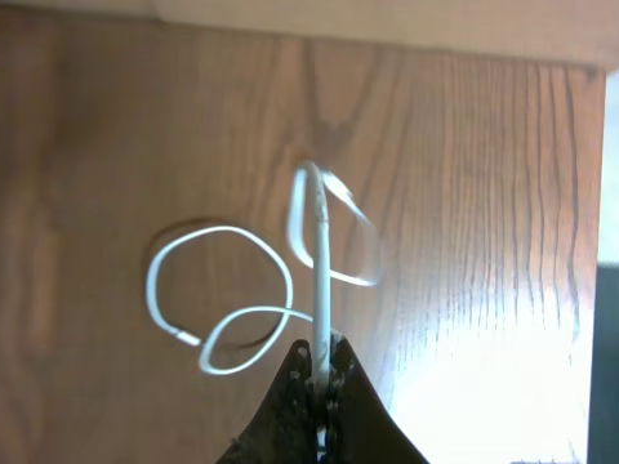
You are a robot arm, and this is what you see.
The surface at (262,268) is how far from the camera in m? Roughly is fine. Answer: 0.34 meters.
The surface at (360,297) is how far from the camera in m? Roughly is fine. Answer: 0.34 meters.
The surface at (237,47) is how far from the camera in m? Roughly is fine. Answer: 0.34 meters.
The surface at (587,400) is how far from the camera in m? Roughly is fine. Answer: 0.36 meters.
The surface at (308,163) is how far from the camera in m? Roughly is fine. Answer: 0.34 meters.
The surface at (298,389) is how far from the camera in m? Roughly is fine. Answer: 0.07 meters.
